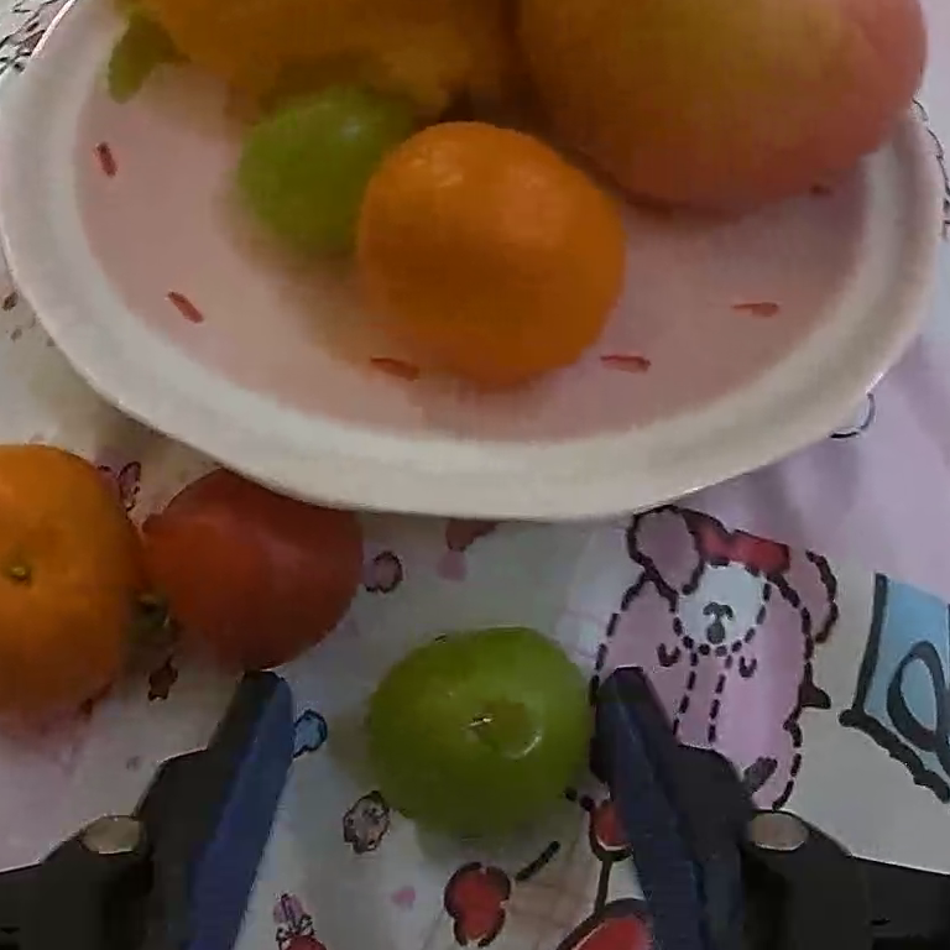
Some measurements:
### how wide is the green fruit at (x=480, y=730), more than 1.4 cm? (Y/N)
Y.

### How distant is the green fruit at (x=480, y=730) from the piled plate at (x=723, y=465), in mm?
51

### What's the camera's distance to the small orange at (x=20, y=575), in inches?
4

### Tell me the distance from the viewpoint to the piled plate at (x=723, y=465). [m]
0.11

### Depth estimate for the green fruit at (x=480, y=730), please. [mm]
100

